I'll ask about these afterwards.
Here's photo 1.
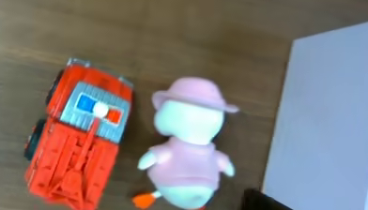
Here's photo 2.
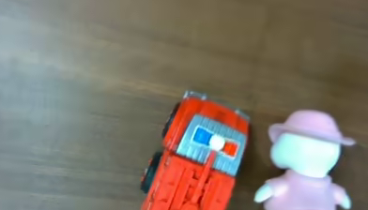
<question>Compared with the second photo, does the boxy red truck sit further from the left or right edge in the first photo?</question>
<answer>right</answer>
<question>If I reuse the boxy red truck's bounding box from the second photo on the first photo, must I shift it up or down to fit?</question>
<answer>up</answer>
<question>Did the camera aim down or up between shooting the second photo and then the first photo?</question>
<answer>down</answer>
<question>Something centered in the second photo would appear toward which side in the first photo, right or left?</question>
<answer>left</answer>
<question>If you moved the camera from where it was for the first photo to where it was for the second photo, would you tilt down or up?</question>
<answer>up</answer>
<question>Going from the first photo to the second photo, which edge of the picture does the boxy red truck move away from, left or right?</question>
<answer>left</answer>
